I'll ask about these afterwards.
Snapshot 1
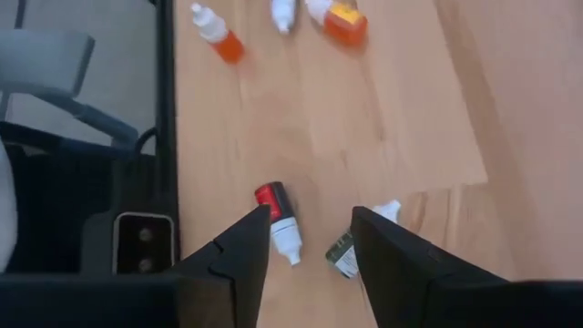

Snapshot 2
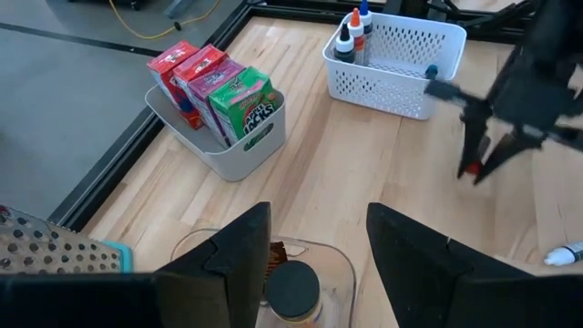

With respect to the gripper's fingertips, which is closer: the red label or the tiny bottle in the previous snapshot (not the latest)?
the red label
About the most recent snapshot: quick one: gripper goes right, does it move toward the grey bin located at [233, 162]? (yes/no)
no
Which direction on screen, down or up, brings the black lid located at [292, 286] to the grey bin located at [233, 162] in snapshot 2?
up
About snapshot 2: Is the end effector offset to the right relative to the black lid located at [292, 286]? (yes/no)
yes
